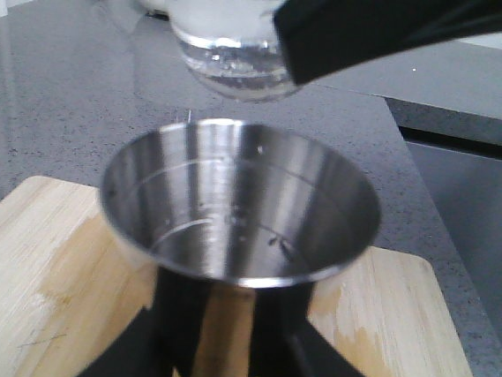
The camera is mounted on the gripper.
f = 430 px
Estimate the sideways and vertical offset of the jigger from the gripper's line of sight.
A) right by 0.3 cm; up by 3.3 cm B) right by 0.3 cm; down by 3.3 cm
A

